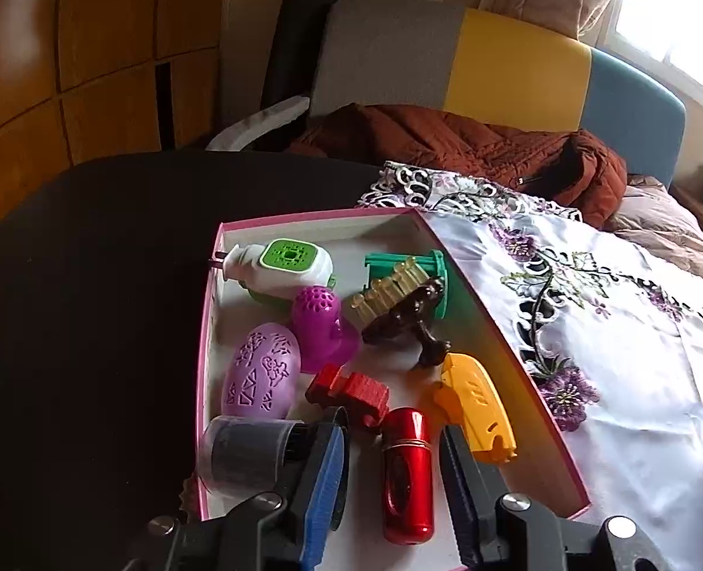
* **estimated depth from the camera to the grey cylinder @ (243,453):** 14.1 cm.
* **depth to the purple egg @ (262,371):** 19.4 cm.
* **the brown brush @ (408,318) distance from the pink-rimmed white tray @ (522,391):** 8.5 cm.
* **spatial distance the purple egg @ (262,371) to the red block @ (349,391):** 5.1 cm.
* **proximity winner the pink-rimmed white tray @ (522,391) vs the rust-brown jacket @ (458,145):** The pink-rimmed white tray.
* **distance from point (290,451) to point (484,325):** 16.0 cm.
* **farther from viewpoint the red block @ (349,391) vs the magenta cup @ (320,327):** The magenta cup.
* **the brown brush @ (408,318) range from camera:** 20.8 cm.
